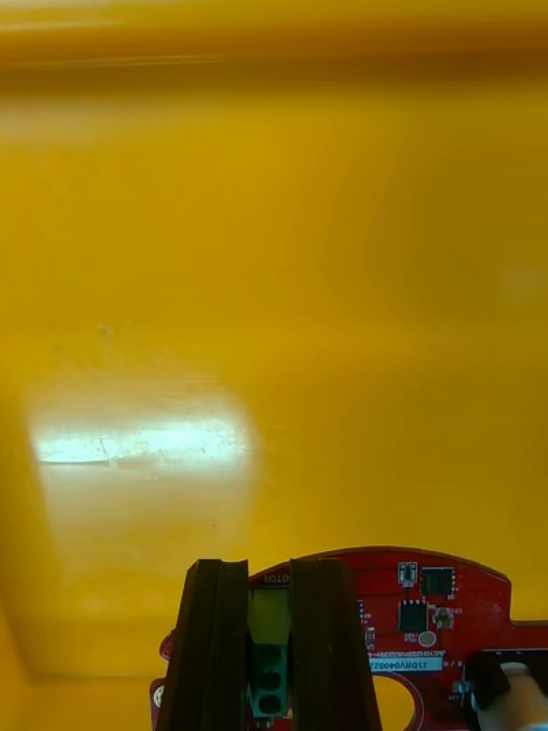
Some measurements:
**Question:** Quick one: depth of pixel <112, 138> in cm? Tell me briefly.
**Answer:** Approximately 14.3cm.

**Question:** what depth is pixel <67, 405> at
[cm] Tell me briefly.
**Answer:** Approximately 18.9cm.

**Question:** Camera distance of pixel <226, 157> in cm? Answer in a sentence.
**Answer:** I'd estimate 14.5cm.

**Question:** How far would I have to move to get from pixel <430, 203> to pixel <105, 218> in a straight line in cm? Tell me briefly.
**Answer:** Around 9.4cm.

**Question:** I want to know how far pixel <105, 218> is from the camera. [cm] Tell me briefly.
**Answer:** About 15.5cm.

